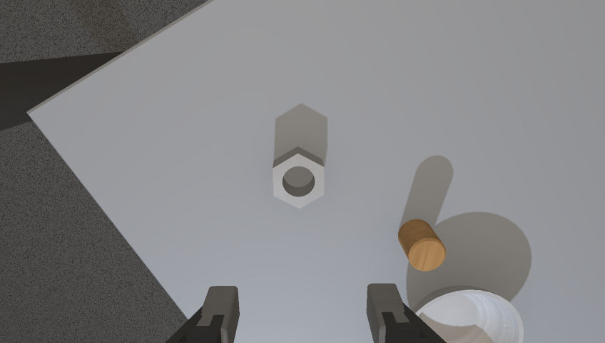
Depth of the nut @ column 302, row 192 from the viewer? Approx. 261 mm.
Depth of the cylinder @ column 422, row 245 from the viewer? Approx. 254 mm.
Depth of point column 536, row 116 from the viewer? Approx. 259 mm.
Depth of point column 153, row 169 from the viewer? Approx. 265 mm.
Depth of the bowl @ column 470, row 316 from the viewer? Approx. 303 mm.
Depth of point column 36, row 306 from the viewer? Approx. 1296 mm.
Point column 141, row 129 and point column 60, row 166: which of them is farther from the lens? Point column 60, row 166.
